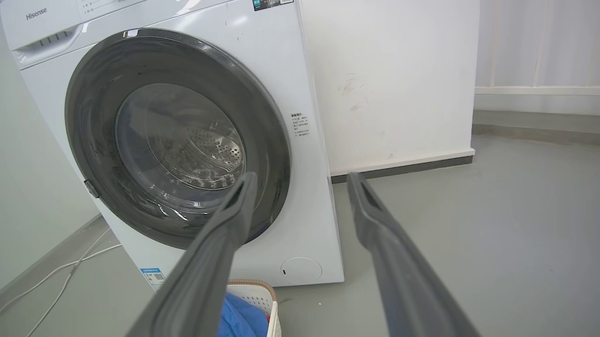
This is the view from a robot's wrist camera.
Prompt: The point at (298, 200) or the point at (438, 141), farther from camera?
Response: The point at (438, 141).

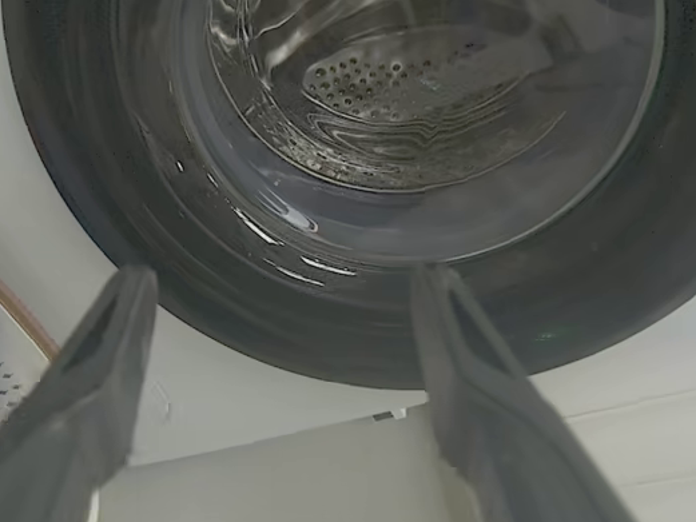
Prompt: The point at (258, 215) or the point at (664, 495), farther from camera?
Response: The point at (664, 495).

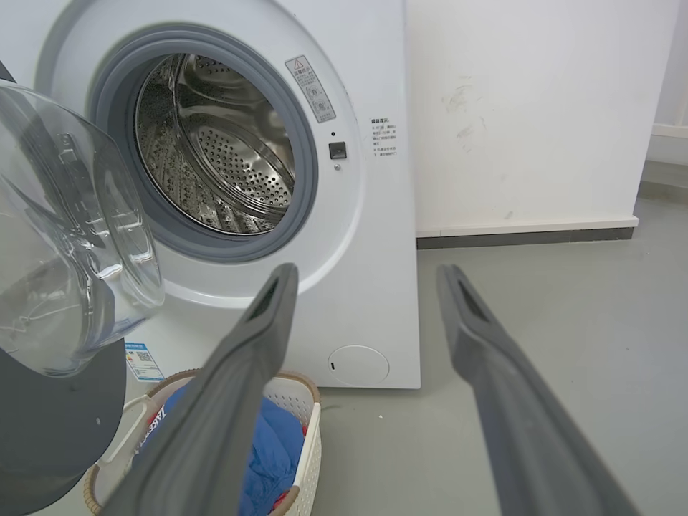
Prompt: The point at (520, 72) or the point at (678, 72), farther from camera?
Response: The point at (678, 72).

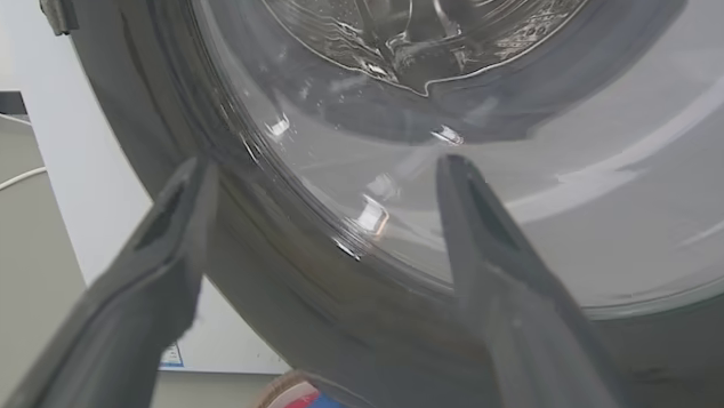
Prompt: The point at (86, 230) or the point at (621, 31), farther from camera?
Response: The point at (86, 230).

